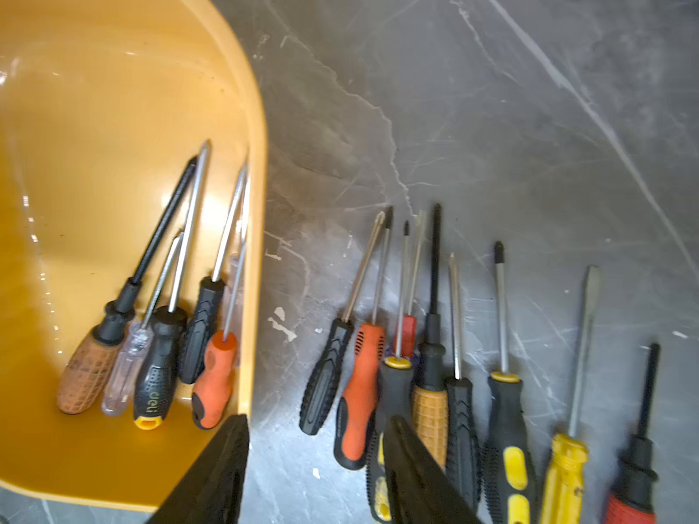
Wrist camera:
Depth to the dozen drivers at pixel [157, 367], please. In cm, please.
18.8
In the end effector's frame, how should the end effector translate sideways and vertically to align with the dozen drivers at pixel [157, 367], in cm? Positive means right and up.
(-9.7, -5.1)
